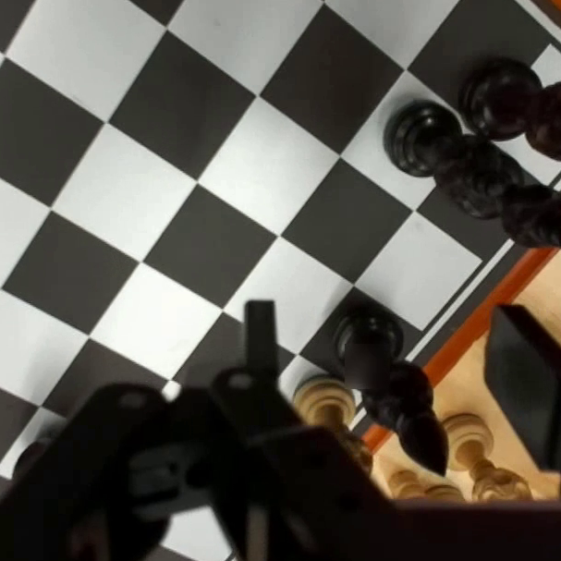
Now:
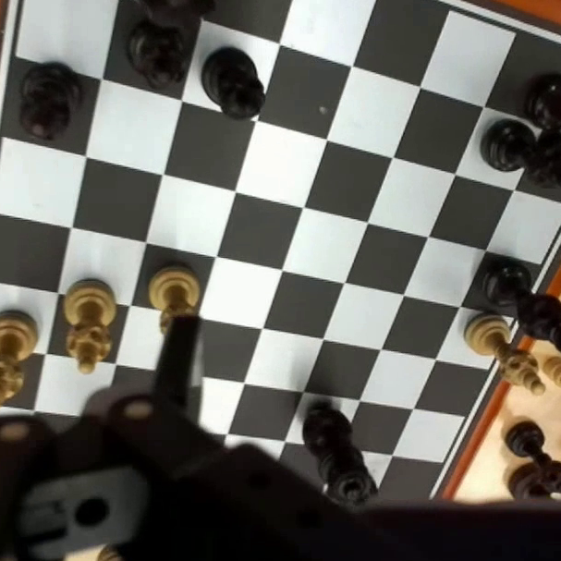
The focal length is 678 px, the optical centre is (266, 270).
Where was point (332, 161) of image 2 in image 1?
[165, 64]
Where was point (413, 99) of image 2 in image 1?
[309, 16]
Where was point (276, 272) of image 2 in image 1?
[42, 210]
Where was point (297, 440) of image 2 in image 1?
[7, 472]
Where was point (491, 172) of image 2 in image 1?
[390, 171]
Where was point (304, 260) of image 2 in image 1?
[92, 206]
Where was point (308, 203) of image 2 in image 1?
[115, 118]
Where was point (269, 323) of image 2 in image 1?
[11, 285]
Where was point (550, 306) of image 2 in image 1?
[411, 379]
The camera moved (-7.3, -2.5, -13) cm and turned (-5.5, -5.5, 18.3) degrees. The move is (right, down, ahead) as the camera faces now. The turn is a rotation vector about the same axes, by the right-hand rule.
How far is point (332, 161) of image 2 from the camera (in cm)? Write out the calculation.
Match in image 1: (165, 64)
Lens distortion: small
Corrected for the turn = (165, 64) rotated by (5.5, 5.5, -18.3) degrees = (157, 28)
Disparity in x = 157 - 332 = -175 px
Pixels from centre = 157 - 266 = -109 px
Depth = (focal length × move right - pixels from centre × move ahead) / disparity = (678 × (-7.3) - (-109) × (-13)) / (-175) = (-4949.4 - 1417) / (-175) = -6366.4 / (-175) = 36.4 cm
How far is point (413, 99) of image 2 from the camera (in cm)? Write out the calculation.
Match in image 1: (309, 16)
Lens distortion: small
Corrected for the turn = (309, 16) rotated by (5.5, 5.5, -18.3) degrees = (280, -73)
Disparity in y = -73 - 99 = -172 px
Pixels from centre = -73 - 270 = -343 px
Depth = (focal length × move down - pixels from centre × move ahead) / disparity = (678 × (-2.5) - (-343) × (-13)) / (-172) = (-1695 - 4459) / (-172) = -6154 / (-172) = 35.8 cm
